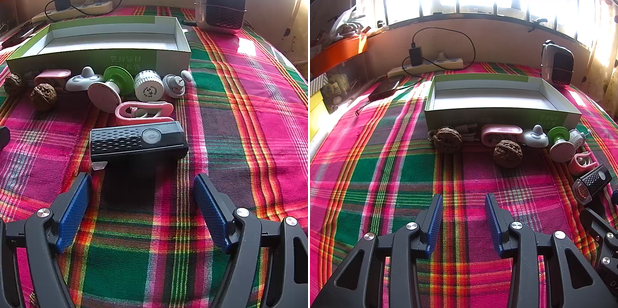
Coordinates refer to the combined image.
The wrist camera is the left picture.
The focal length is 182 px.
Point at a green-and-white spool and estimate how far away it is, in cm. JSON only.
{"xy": [107, 88], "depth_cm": 14.3}
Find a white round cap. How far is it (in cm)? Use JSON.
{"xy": [147, 86], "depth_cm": 16.0}
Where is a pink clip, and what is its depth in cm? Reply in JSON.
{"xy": [143, 111], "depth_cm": 15.0}
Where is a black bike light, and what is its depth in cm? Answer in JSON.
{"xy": [137, 143], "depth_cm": 11.8}
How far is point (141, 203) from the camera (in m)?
0.113
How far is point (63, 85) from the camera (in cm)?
17.7
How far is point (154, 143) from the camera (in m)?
0.118
